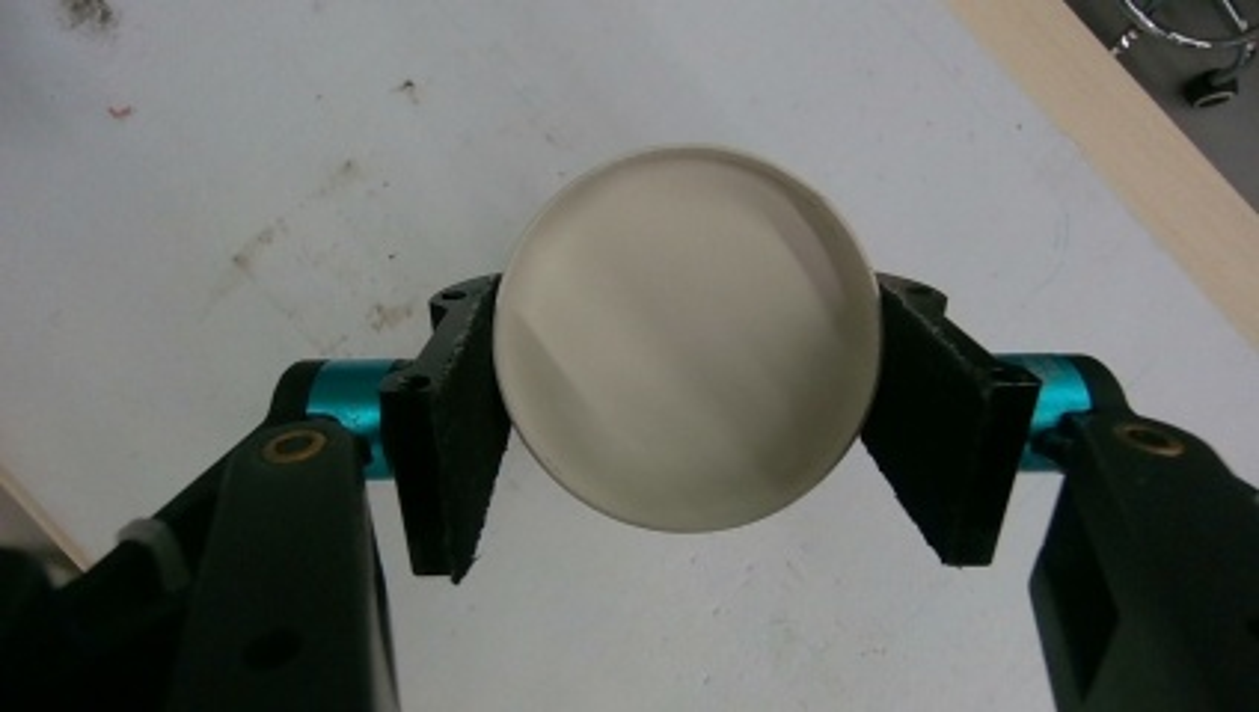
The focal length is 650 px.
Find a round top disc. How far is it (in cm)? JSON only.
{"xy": [687, 327], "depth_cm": 9.9}
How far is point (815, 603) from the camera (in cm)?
31.7
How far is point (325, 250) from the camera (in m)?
0.31
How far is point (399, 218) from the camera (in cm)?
31.4
